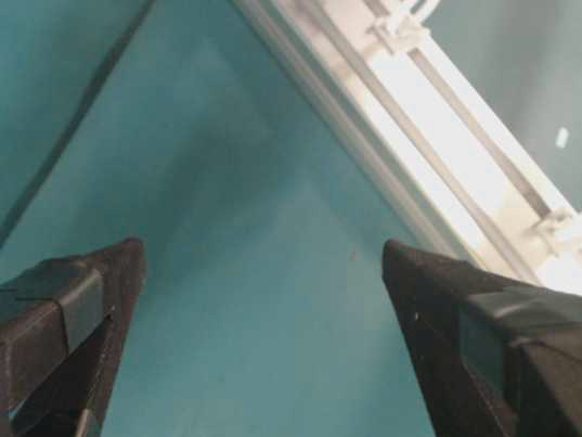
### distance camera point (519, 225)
Looks like 30.8 centimeters.

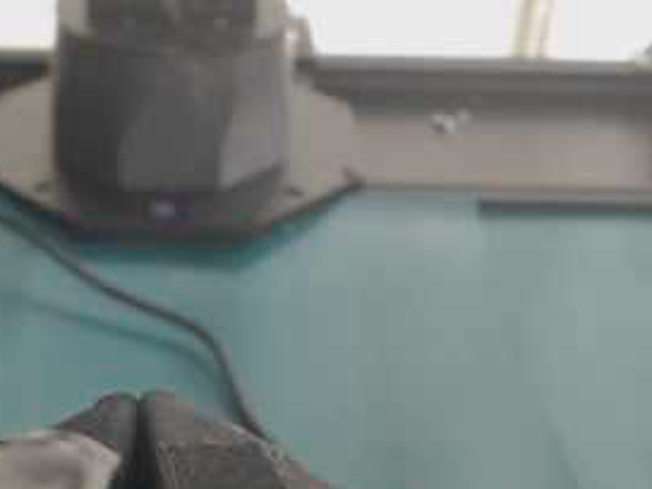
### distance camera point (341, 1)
Looks like 150.8 centimeters.

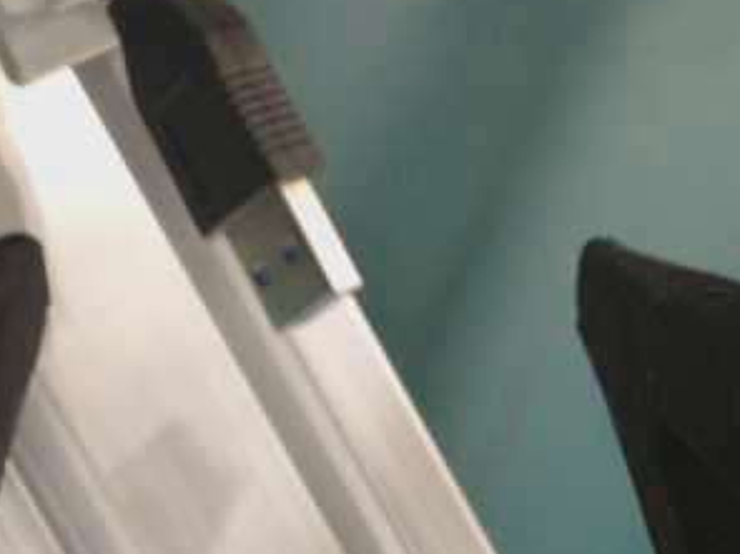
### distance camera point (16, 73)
Looks like 18.6 centimeters.

